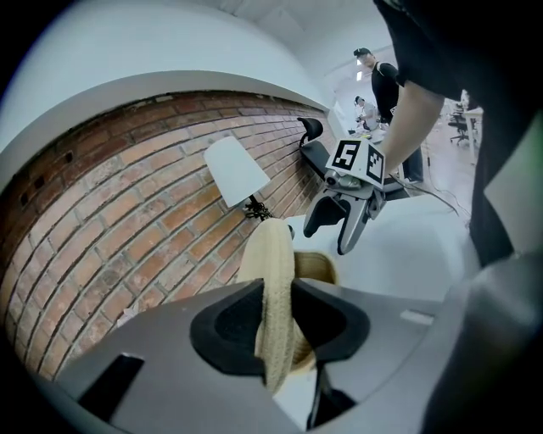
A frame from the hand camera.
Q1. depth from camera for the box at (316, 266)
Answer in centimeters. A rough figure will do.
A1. about 25 cm

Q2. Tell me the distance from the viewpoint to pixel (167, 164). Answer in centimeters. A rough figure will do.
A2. about 31 cm

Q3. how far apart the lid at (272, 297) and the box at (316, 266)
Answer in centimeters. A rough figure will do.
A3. about 18 cm

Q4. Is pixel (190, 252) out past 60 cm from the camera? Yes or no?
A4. no

